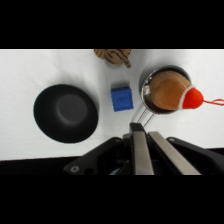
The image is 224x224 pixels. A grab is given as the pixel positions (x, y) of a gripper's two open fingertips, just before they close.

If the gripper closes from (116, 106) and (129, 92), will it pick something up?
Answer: No

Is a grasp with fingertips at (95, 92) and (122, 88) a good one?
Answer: No

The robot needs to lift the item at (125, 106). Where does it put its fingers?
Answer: [[108, 100], [134, 96]]

